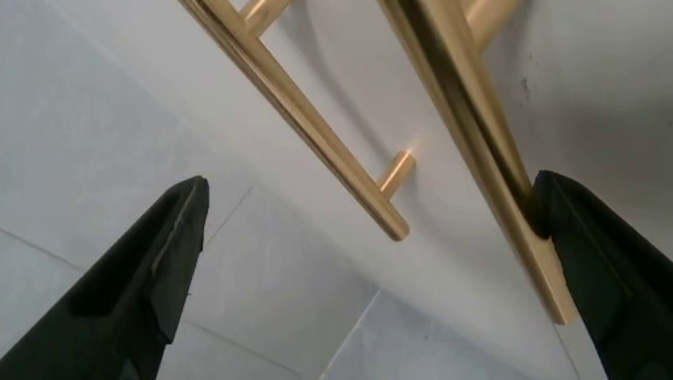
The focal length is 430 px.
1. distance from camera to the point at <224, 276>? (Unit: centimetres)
It's about 61.6 centimetres away.
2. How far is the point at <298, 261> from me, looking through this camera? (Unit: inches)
It's 27.2 inches away.
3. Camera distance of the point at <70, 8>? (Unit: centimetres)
39.6 centimetres, roughly.
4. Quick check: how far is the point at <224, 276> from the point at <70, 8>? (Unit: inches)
14.5 inches or so.
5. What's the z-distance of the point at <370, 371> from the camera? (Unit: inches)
Depth: 30.8 inches.
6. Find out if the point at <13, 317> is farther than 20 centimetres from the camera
Yes
